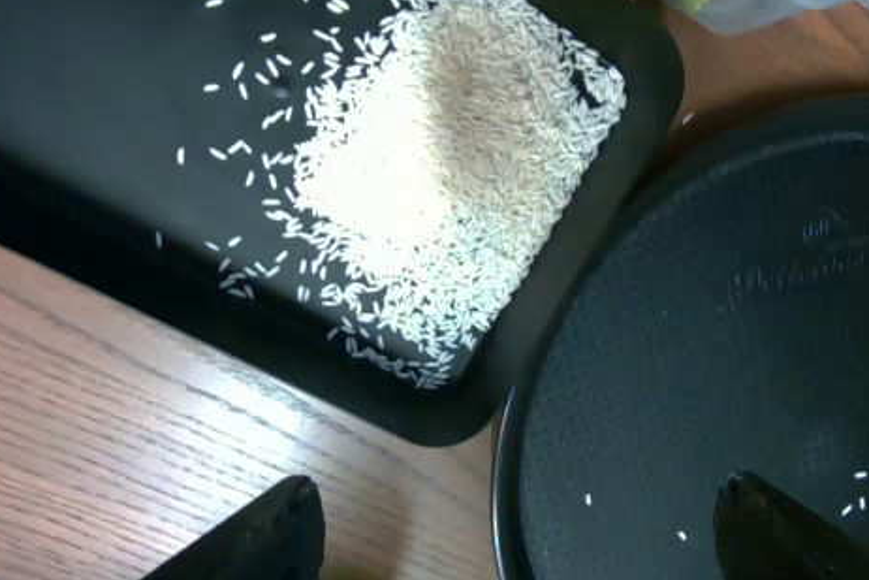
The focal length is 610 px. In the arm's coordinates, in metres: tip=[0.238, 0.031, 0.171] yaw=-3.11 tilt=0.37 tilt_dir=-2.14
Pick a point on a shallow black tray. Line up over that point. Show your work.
Shallow black tray: at (59, 34)
Where the gripper would land: (431, 303)
Offset right in the image ≈ -0.137 m
Offset up in the image ≈ 0.105 m
Image right, in the arm's axes = (cos(yaw), sin(yaw)) = (cos(-3.11), sin(-3.11)) = (-1.000, -0.032)
Image up, in the arm's axes = (-sin(yaw), cos(yaw)) = (0.032, -1.000)
Move = offset right × image right + offset up × image up = -0.137 × (-1.000, -0.032) + 0.105 × (0.032, -1.000) = (0.140, -0.101) m
New position = tip + move = (0.238, 0.031) + (0.140, -0.101) = (0.378, -0.070) m
Length of the move = √(0.140² + (-0.101)²) = 0.173 m
Lined up before the move (within 0.02 m)? 0.173 ≥ 0.02, so no
